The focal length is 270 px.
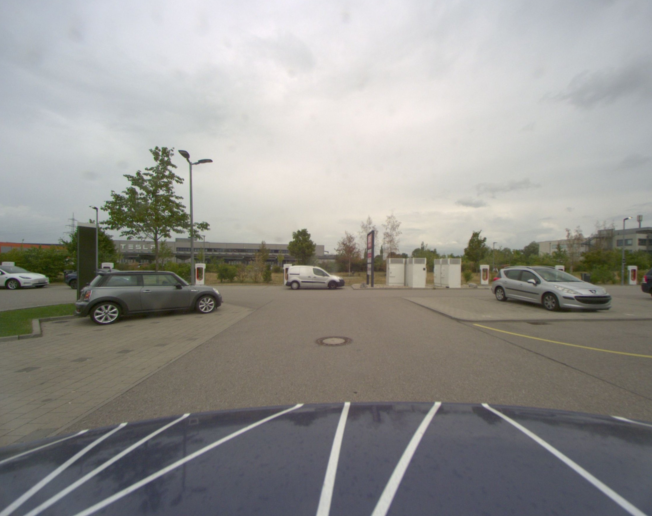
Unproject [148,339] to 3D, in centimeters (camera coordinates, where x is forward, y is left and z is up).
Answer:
(661, 410, -192)

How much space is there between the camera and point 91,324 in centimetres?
723

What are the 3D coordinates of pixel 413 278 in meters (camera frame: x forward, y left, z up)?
(19.67, -6.76, -1.56)

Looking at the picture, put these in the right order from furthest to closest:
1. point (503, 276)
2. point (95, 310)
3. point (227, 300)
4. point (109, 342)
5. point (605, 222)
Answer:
point (605, 222), point (227, 300), point (503, 276), point (95, 310), point (109, 342)

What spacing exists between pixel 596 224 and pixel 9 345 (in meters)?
67.3

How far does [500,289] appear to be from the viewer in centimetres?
1087

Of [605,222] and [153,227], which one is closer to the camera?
[153,227]

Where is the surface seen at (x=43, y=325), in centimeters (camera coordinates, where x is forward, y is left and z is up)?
(811, 778, -189)

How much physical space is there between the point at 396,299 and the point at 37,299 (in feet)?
57.4

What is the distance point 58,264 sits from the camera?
25.3 metres

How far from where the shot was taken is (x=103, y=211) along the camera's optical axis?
10558 millimetres

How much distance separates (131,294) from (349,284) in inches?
730

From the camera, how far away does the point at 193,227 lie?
11.8m

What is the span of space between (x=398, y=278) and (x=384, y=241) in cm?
1955

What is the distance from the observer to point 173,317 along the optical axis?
9.15m

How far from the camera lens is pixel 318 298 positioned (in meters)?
14.0

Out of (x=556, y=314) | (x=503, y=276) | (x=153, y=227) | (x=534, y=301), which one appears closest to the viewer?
(x=556, y=314)

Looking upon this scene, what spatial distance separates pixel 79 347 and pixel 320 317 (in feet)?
18.5

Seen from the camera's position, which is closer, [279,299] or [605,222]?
[279,299]

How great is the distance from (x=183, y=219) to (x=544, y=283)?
13.4m

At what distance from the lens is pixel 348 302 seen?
467 inches

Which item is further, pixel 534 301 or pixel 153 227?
pixel 153 227

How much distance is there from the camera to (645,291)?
11171 millimetres
